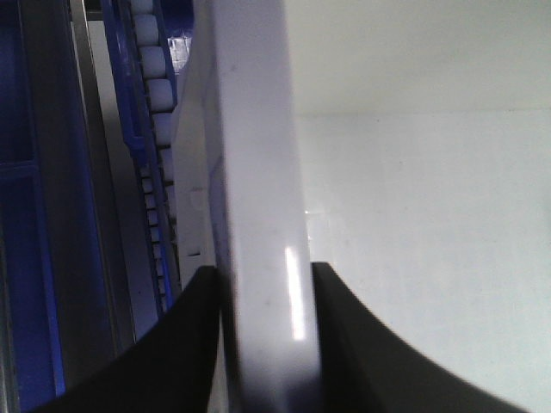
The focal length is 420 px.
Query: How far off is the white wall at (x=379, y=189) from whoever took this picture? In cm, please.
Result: 32.1
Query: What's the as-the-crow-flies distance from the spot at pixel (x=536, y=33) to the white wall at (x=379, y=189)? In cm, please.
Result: 13.7
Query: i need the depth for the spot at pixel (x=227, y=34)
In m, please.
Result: 0.095
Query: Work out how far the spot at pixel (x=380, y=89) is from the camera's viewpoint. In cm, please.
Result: 28.9
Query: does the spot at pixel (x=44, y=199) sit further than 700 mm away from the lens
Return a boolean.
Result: False
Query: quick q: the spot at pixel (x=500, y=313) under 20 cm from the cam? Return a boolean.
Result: False
